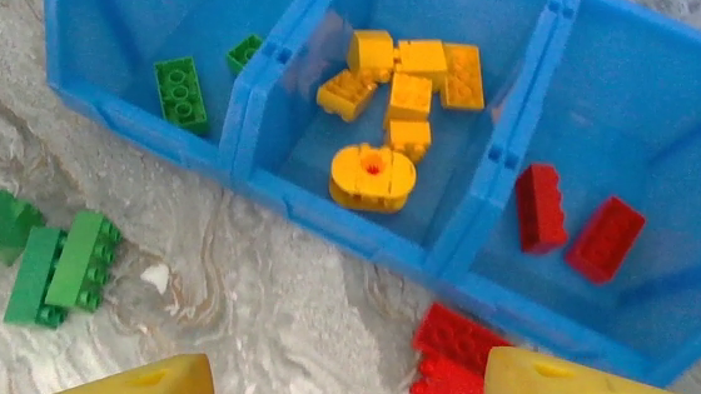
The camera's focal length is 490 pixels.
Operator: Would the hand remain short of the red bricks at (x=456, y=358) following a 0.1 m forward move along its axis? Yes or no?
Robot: Yes.
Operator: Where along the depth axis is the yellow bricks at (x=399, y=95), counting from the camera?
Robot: Approx. 0.386 m.
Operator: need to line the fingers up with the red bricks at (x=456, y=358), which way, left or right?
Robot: Right.
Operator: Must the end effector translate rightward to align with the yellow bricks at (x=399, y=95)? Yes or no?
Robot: Yes.
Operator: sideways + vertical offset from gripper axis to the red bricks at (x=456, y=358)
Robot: Right: 0.074 m and down: 0.170 m.
